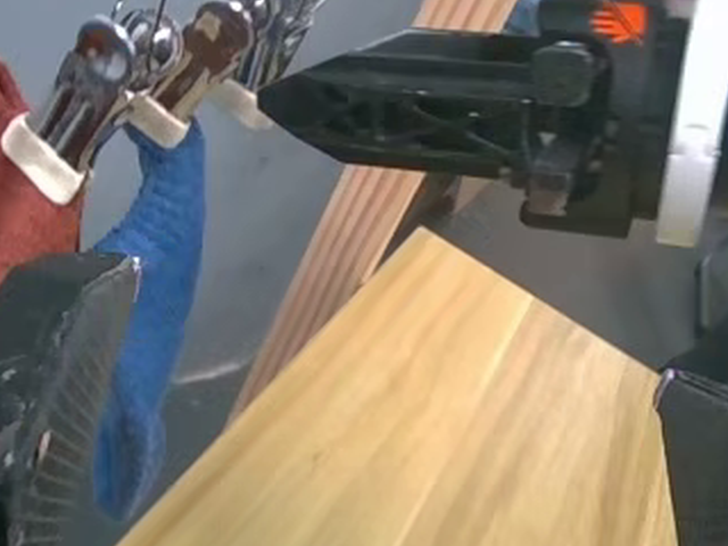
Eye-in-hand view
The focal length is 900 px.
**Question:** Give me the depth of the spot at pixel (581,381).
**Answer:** about 53.6 cm

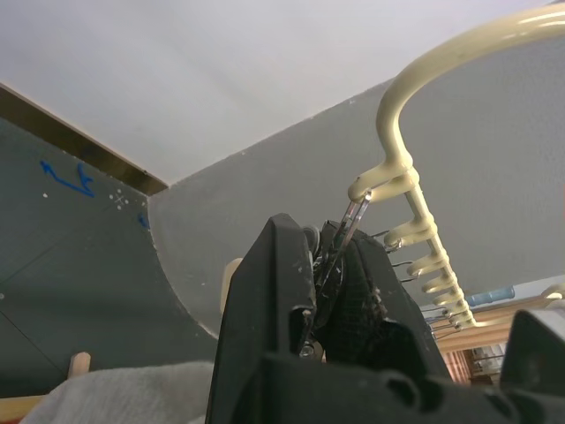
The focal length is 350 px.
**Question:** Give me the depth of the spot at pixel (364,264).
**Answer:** about 7.6 cm

